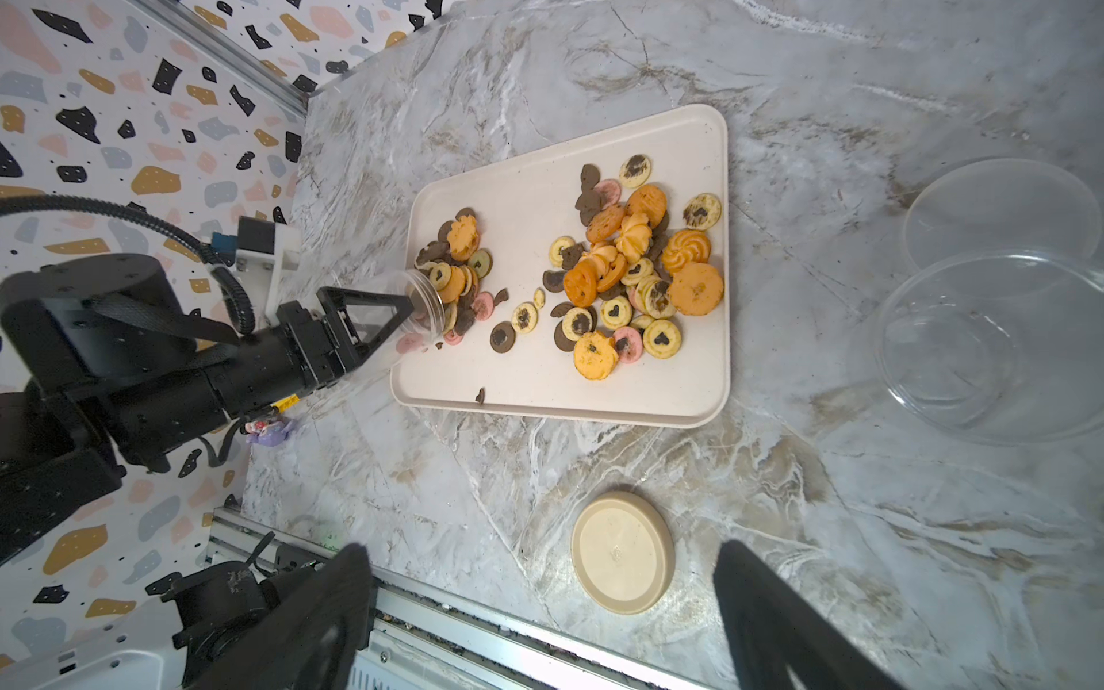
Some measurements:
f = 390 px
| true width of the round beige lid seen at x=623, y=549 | 3 inches |
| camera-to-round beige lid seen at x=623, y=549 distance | 12 inches |
